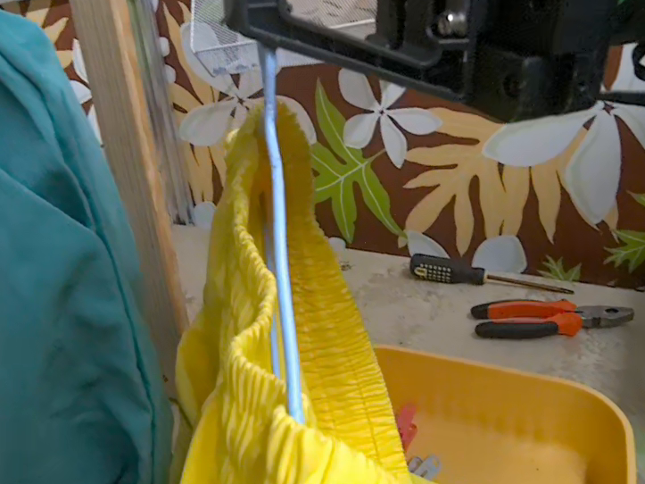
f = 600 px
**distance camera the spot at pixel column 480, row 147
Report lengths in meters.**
0.786 meters.

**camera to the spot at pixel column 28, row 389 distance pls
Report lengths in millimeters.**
225 millimeters.

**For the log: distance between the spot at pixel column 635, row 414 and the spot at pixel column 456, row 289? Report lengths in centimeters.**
24.5 centimeters.

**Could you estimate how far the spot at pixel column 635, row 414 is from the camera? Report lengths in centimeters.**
55.5 centimeters.

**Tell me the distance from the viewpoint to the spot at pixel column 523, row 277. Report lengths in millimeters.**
767 millimeters.

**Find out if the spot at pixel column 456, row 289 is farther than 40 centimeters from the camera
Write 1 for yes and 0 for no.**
1

